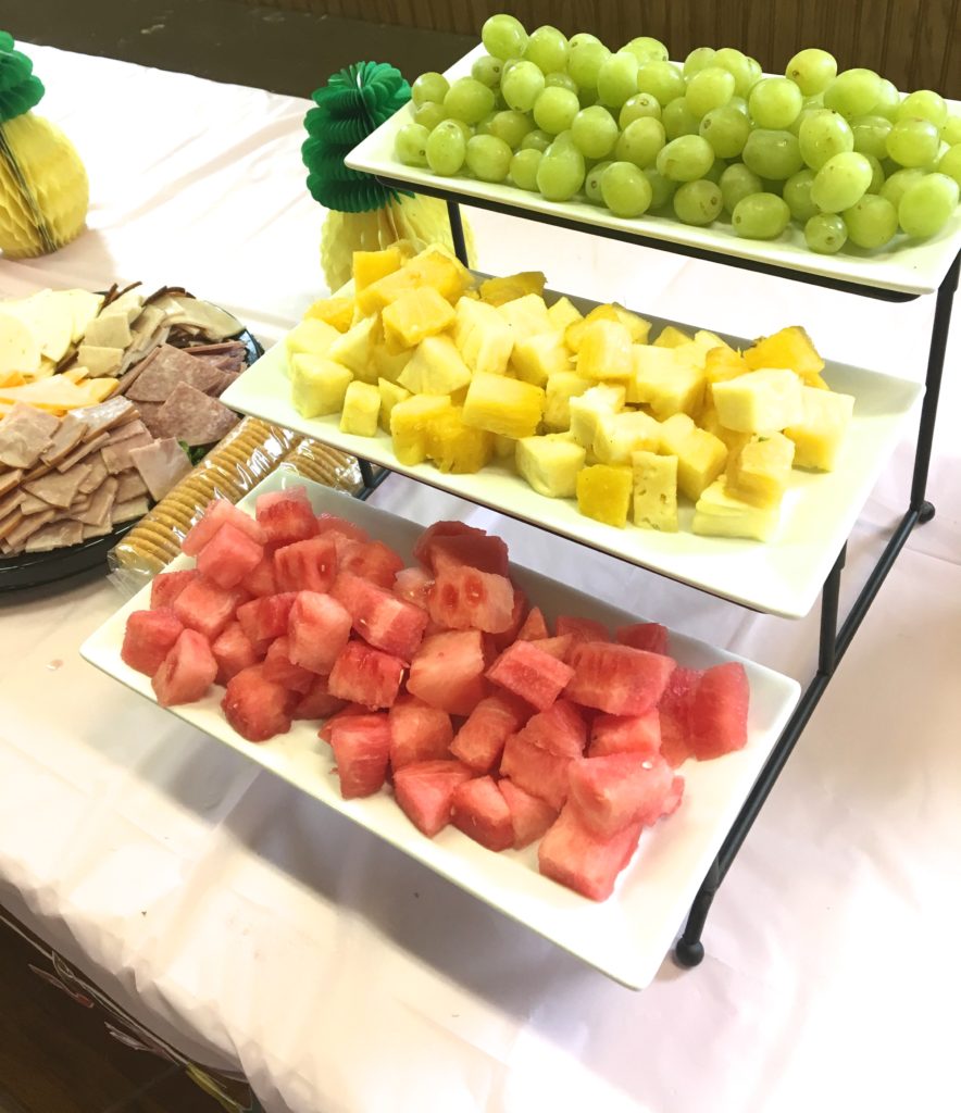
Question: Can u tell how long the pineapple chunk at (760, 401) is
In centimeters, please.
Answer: 4.0 cm

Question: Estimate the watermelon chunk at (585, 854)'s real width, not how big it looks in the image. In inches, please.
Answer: 1.6 in

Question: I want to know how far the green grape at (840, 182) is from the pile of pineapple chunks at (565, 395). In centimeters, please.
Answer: 15.9 cm

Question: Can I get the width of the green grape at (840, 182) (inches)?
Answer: 0.9 in

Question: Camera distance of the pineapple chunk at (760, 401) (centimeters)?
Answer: 70.3 cm

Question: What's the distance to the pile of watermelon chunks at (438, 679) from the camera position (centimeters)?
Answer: 74.5 cm

